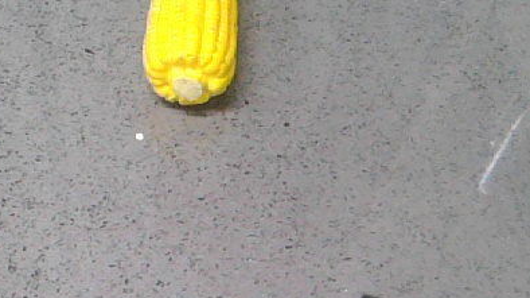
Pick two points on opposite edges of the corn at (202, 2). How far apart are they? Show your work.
True size ≈ 4.8 cm
Opposite edges: (153, 0), (236, 4)
Size in pixels = √((236 - 153)² + (4 - 0)²) = 83 px
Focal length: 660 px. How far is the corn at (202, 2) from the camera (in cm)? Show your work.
Distance = focal length × true size / size in pixels = 660 × 4.8 / 83 = 38.2 cm
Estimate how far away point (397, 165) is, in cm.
35.7
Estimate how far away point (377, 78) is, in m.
0.397
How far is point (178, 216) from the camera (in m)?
0.331
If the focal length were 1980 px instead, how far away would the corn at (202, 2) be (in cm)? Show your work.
Distance = focal length × true size / size in pixels = 1980 × 4.8 / 83 = 114.5 cm
